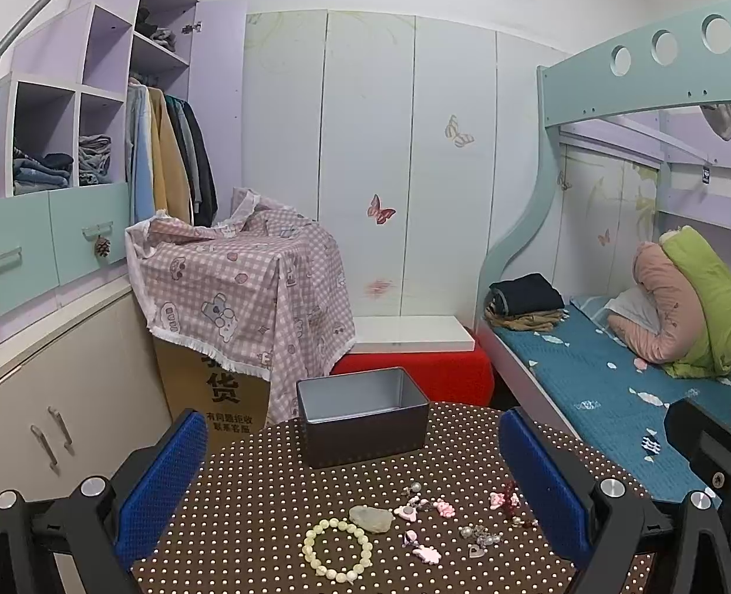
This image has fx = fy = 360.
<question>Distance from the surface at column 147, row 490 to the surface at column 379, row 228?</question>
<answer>1.61 meters</answer>
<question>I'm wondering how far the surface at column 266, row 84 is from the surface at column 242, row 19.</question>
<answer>0.37 meters</answer>
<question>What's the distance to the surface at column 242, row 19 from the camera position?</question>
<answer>1.22 meters</answer>
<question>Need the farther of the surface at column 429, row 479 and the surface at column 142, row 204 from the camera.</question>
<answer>The surface at column 142, row 204</answer>
